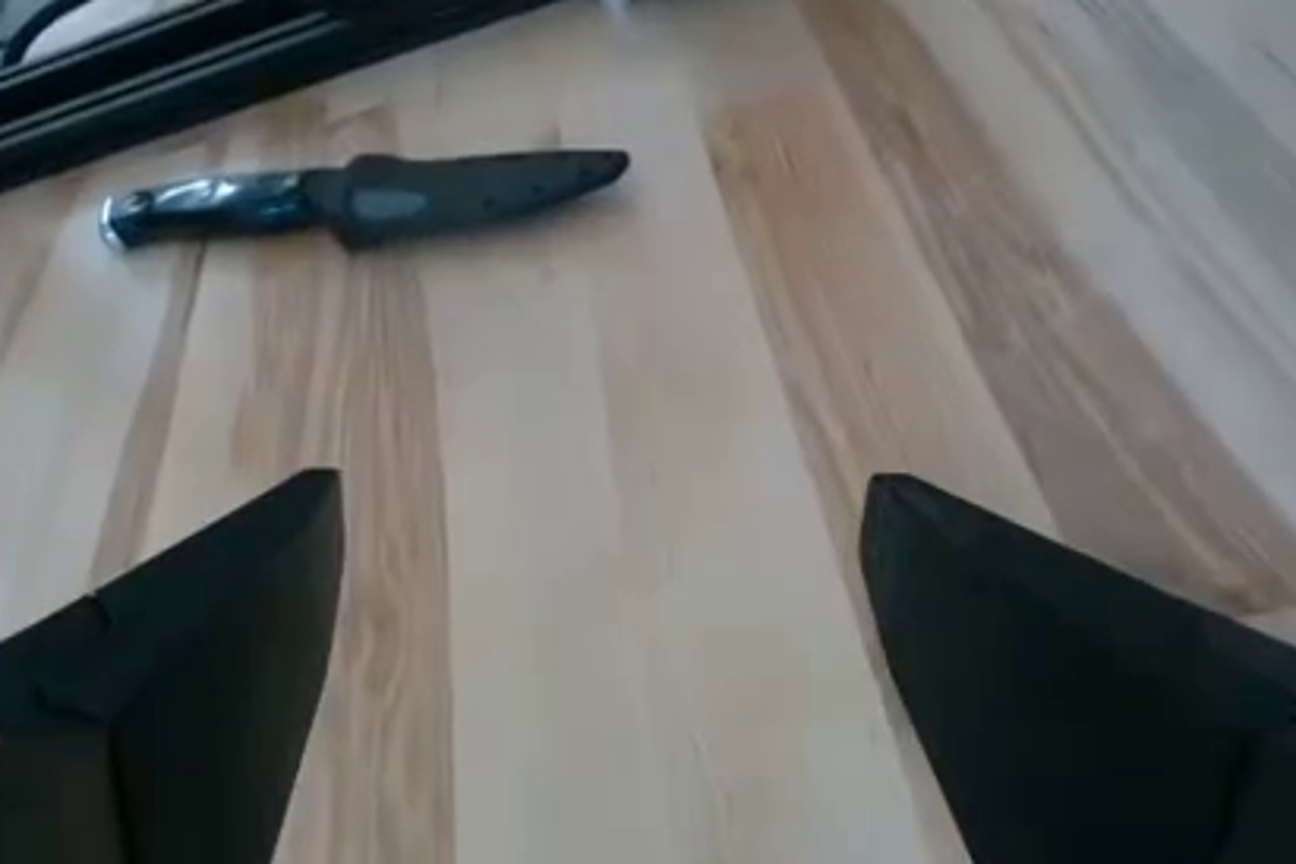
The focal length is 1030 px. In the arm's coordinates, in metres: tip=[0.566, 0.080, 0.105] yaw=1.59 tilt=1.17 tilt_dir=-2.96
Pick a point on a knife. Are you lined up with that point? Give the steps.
Knife: at (370, 190)
Where the gripper would land if it went straight down: (773, 846)
Gap right in the picture: about -0.089 m
Gap up in the picture: about 0.201 m
Picture right, in the arm's axes = (cos(yaw), sin(yaw)) = (cos(1.59), sin(1.59)) = (-0.019, 1.000)
Picture up, in the arm's axes = (-sin(yaw), cos(yaw)) = (-1.000, -0.019)
Move = gap right * picture right + gap up * picture up = -0.089 * (-0.019, 1.000) + 0.201 * (-1.000, -0.019) = (-0.199, -0.093) m
Target = tip + move = (0.566, 0.080) + (-0.199, -0.093) = (0.367, -0.013) m
Length of the move = sqrt((-0.199)^2 + (-0.093)^2) = 0.220 m
Lined up (within 0.02 m)? 0.220 >= 0.02, so no
